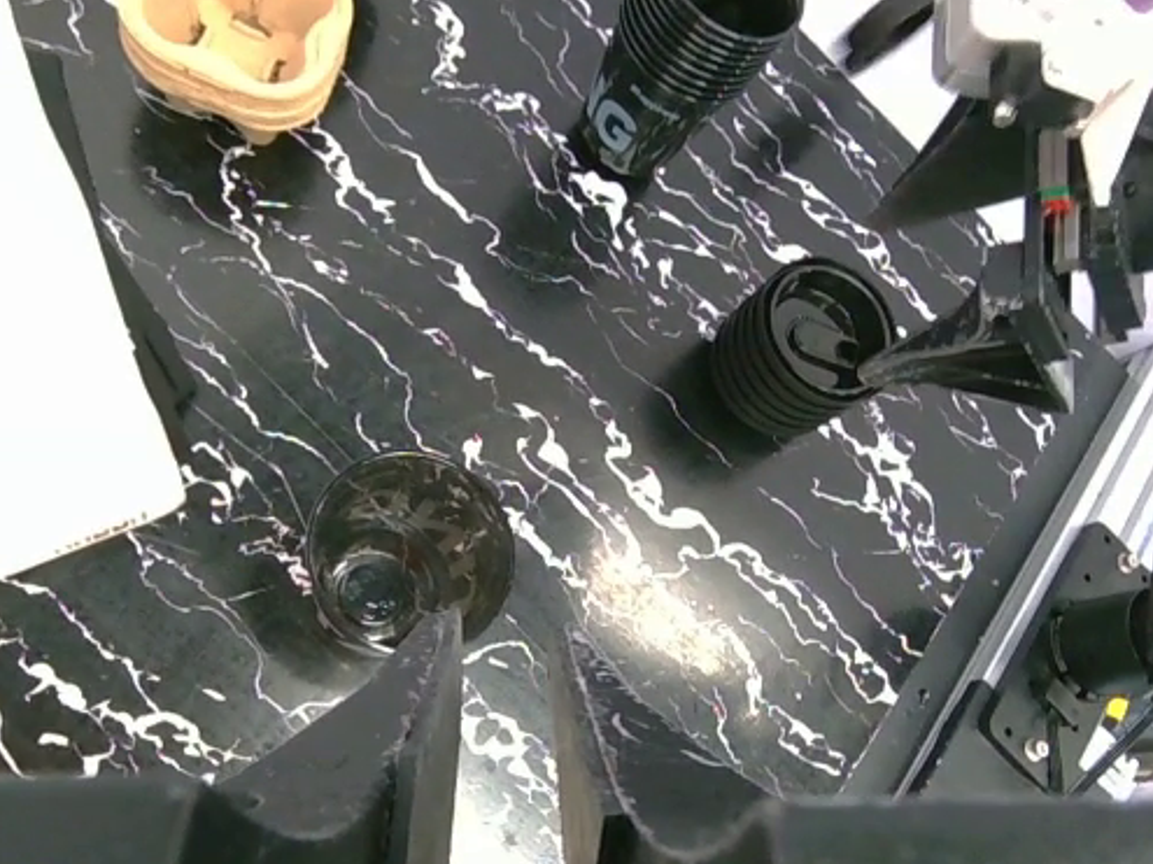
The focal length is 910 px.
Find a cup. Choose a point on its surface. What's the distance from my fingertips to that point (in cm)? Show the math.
Where the fingertips would meet: at (511, 643), depth ≈ 14.9 cm
Cup: at (702, 22), depth ≈ 46.1 cm
Ahead = object depth - fingertip depth = 46.1 - 14.9 = 31.2 cm
Right of the fingertips ≈ 9.4 cm
Down from the fingertips ≈ -27.7 cm
Straight-line distance = √(ahead² + right² + down²) = √(31.2² + 9.4² + (-27.7)²) = 42.8 cm
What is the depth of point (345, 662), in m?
0.45
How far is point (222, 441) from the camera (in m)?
0.46
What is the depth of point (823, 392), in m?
0.50
